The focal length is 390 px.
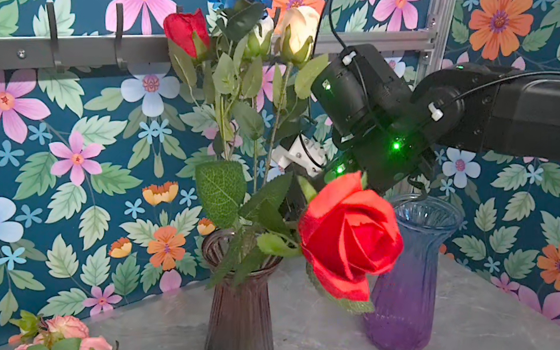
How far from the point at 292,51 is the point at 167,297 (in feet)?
1.525

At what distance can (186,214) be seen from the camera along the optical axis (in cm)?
69.9

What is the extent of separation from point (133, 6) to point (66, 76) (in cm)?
12.5

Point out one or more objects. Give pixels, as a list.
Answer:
- smoky dark-purple ribbed glass vase (237, 345)

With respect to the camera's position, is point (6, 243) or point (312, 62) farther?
point (6, 243)

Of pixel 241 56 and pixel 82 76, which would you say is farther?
pixel 82 76

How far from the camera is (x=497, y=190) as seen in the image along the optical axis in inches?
33.03

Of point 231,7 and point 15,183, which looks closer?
point 231,7

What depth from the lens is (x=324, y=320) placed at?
66.3 cm

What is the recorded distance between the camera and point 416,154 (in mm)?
349

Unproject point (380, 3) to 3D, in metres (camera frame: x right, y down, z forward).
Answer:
(0.185, -0.295, 0.785)

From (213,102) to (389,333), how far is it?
422 millimetres

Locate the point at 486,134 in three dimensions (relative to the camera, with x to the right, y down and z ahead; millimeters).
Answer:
(161, -27, 318)

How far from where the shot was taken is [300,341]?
0.615 m

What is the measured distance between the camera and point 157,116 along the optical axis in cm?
61.8

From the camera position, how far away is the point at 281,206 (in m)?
0.404

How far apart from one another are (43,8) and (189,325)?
18.20 inches

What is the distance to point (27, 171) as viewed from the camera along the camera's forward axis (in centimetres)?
53.6
